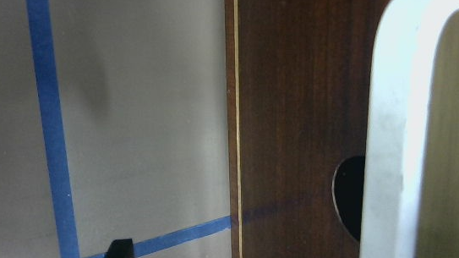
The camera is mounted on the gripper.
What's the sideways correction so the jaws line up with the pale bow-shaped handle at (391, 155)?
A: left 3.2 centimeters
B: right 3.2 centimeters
B
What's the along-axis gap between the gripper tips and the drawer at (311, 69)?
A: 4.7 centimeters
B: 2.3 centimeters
B
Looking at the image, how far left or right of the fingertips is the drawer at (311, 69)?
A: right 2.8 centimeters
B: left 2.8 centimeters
A
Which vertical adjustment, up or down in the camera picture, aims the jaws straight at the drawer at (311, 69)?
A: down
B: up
B
